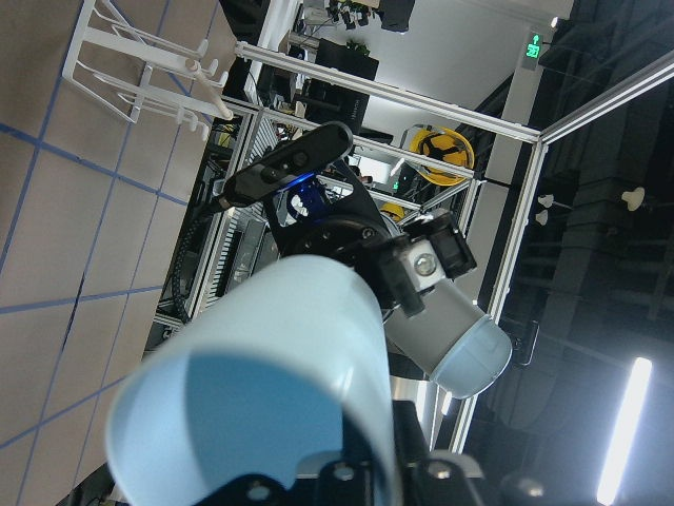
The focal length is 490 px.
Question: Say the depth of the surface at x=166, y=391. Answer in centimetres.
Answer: 14.6 centimetres

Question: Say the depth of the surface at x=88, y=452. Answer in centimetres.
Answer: 117.5 centimetres

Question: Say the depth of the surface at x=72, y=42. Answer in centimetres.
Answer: 66.6 centimetres

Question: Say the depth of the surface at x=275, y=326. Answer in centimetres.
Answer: 13.3 centimetres

